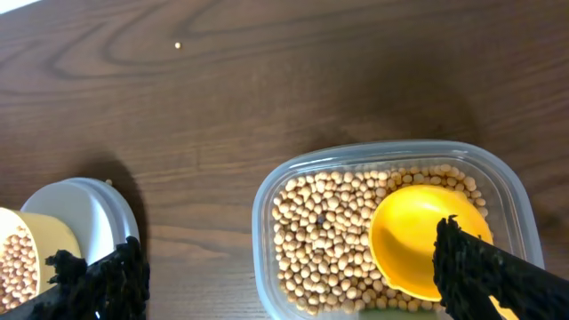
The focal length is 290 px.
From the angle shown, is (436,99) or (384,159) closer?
(384,159)

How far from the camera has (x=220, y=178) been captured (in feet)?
0.930

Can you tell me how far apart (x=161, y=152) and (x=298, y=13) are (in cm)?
20.1

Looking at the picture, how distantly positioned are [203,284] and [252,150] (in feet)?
0.447

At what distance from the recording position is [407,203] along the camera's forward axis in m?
0.180

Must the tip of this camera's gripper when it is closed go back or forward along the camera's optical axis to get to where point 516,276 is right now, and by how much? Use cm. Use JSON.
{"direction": "back", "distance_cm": 3.1}

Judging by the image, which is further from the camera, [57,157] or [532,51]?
[57,157]

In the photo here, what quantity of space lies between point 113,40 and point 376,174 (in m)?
0.346

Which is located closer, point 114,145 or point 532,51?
point 532,51

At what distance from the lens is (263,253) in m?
0.191

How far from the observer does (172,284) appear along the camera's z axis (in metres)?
0.282

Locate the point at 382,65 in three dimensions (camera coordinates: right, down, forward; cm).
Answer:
(9.0, -8.3, 25.7)

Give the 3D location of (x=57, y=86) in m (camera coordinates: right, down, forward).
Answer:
(-0.286, -0.091, 0.364)

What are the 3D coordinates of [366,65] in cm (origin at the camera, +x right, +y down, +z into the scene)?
(7.7, -8.4, 26.1)

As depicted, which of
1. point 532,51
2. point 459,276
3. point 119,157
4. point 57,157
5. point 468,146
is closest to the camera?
point 459,276

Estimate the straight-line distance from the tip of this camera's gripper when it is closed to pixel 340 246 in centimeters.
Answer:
11.3

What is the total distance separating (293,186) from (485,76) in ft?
0.602

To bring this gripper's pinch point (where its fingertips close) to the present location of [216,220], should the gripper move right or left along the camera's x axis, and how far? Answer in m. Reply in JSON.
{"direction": "left", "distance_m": 0.063}

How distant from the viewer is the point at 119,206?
28.4 centimetres

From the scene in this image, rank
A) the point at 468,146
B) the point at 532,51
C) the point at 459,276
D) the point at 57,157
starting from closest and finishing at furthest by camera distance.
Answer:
the point at 459,276
the point at 468,146
the point at 532,51
the point at 57,157

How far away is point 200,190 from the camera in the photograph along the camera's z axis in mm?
288

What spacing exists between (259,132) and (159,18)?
191 millimetres

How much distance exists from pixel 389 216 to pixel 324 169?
51mm

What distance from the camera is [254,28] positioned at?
0.297 m

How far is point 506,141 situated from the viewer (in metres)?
0.223

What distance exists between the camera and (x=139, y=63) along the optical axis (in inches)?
13.09

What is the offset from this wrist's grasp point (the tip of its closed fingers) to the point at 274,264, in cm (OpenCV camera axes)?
(-0.5, 3.7, 9.9)
